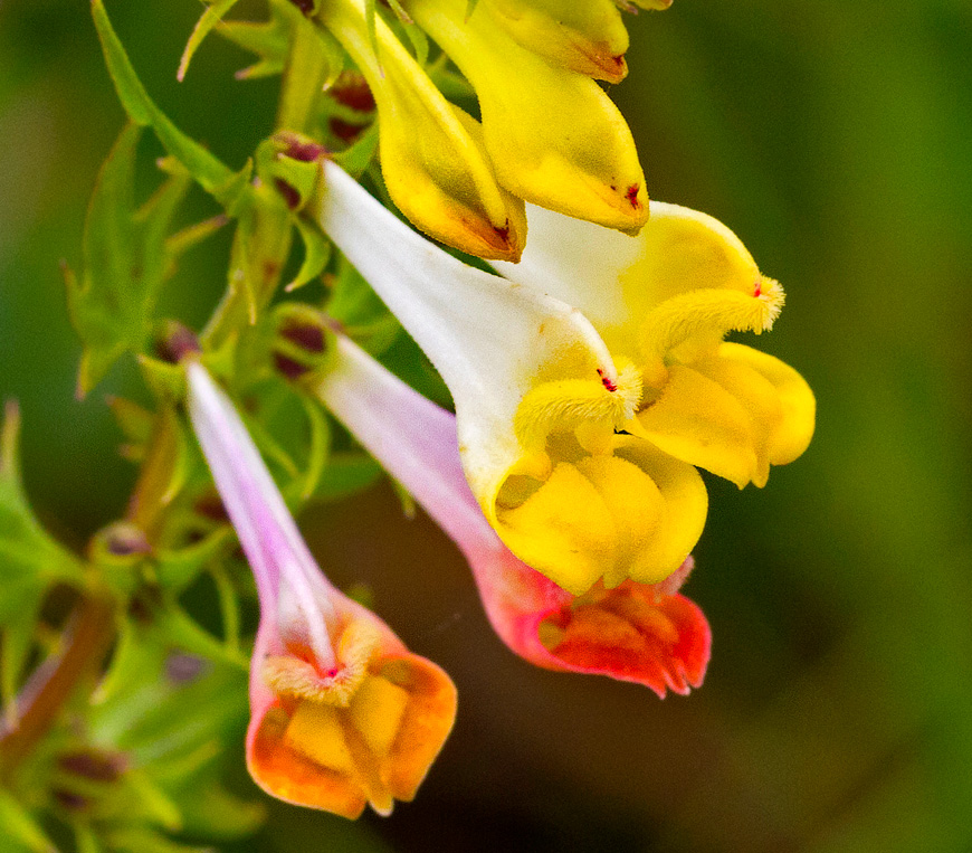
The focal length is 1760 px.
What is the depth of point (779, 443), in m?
0.05
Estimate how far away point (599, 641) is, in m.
0.05
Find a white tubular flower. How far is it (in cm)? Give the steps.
Location: (530, 407)
Edge pixels: (325, 162), (667, 575)
Size in the image = sqrt((667 - 325)^2 + (575 - 162)^2) = 536 px
Actual size ≈ 1.4 cm
Depth = focal length * actual size / size in the image = 1760 * 1.4 / 536 = 4.6 cm
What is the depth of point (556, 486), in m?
0.05
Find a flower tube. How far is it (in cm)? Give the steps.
Location: (317, 651)
Edge pixels: (190, 359), (388, 812)
Size in the image = sqrt((388 - 190)^2 + (812 - 359)^2) = 494 px
Actual size ≈ 1.4 cm
Depth = focal length * actual size / size in the image = 1760 * 1.4 / 494 = 5.0 cm
